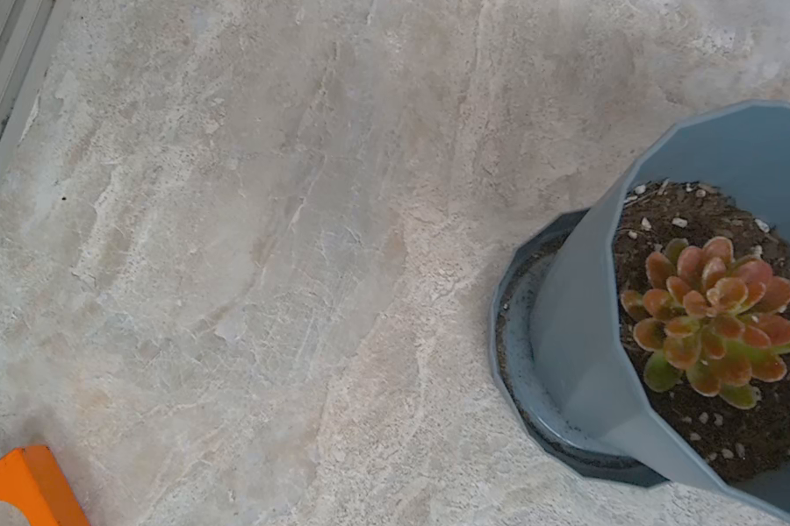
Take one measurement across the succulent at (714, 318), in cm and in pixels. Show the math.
Actual span ≈ 6.4 cm
Endpoints: (661, 391), (759, 258)
Apparent span = sqrt((759 - 661)^2 + (391 - 258)^2) = 165 px
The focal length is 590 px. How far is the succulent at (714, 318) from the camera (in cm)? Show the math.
Depth = focal length * actual span / apparent span = 590 * 6.4 / 165 = 22.9 cm
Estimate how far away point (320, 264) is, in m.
0.324
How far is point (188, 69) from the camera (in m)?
0.348
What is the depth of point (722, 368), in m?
0.228
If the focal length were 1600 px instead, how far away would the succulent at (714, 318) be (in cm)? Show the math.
Depth = focal length * actual span / apparent span = 1600 * 6.4 / 165 = 62.1 cm
